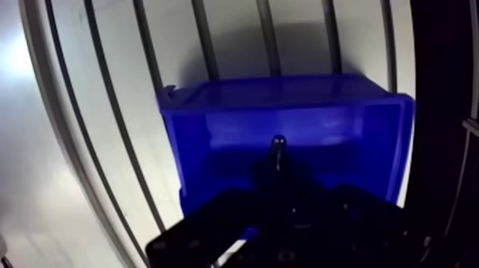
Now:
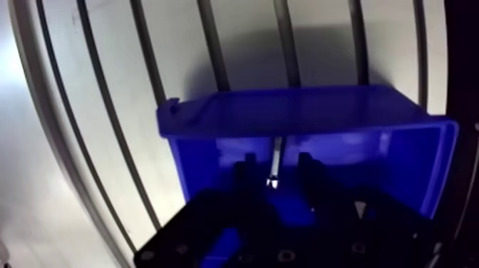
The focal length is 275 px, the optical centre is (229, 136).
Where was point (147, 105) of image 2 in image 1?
[146, 93]
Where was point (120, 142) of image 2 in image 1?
[121, 128]
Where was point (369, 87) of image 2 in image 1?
[342, 75]
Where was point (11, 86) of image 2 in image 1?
[18, 78]
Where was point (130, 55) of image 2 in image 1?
[131, 49]
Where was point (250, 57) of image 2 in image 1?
[237, 50]
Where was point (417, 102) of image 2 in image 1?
[387, 89]
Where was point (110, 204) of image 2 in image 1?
[109, 188]
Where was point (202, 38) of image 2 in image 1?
[195, 34]
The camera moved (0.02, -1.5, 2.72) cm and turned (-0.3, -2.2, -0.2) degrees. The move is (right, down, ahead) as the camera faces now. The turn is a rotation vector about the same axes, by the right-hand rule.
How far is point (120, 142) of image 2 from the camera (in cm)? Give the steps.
In image 1: (121, 128)
Lens distortion: too large to triangulate
Depth by eye ≈ 23.0 cm
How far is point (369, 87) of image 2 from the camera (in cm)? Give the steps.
In image 1: (342, 75)
Lens distortion: too large to triangulate
Depth by eye ≈ 16.7 cm
